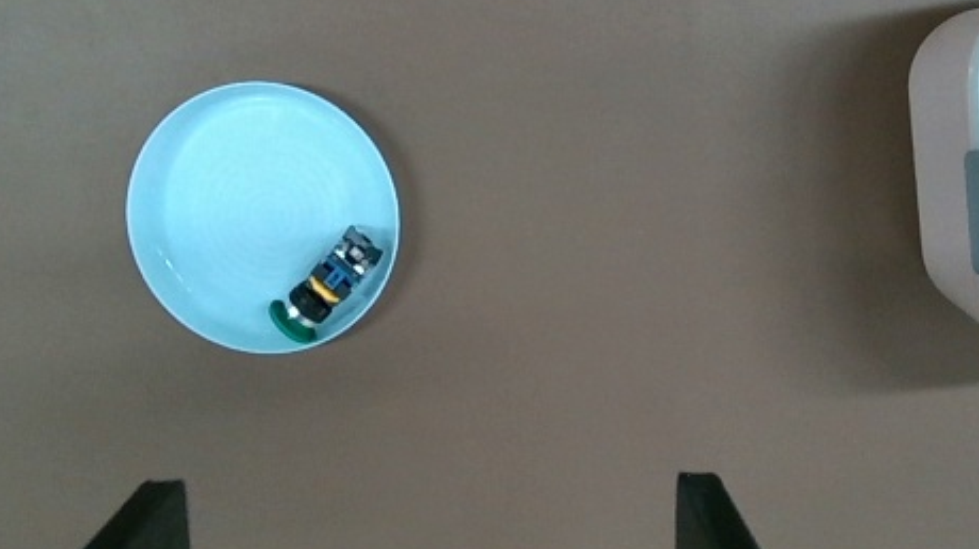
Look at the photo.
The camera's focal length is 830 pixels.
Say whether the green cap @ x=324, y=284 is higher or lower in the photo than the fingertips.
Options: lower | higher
higher
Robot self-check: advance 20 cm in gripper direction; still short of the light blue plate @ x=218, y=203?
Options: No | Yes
Yes
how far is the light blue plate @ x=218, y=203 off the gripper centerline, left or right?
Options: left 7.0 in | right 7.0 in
left 7.0 in
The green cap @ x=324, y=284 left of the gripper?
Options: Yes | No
Yes
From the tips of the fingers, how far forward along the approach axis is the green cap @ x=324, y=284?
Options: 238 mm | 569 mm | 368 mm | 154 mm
368 mm
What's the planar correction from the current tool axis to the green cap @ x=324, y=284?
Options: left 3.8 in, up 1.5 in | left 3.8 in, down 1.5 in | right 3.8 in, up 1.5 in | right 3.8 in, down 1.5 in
left 3.8 in, down 1.5 in
